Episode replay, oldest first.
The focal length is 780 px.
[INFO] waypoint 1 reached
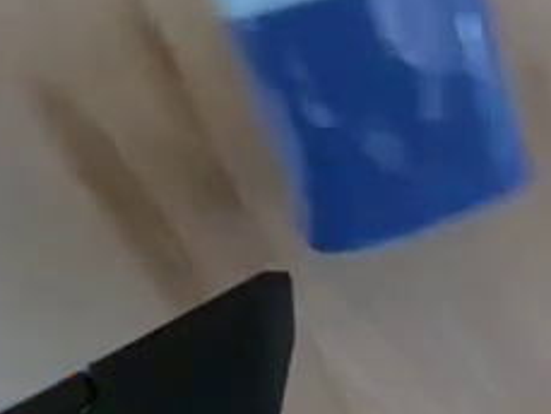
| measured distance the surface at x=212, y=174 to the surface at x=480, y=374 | 2.0 inches. |
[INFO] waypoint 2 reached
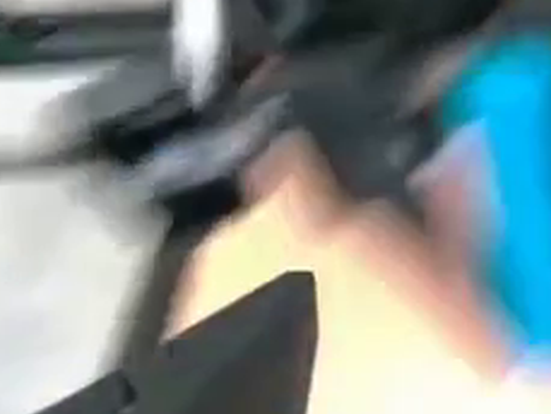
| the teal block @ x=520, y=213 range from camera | 6.2 inches. |
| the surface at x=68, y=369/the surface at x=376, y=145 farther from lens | The surface at x=68, y=369. |
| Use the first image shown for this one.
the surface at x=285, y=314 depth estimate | 4.2 inches. |
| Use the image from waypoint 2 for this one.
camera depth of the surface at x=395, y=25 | 7.8 inches. |
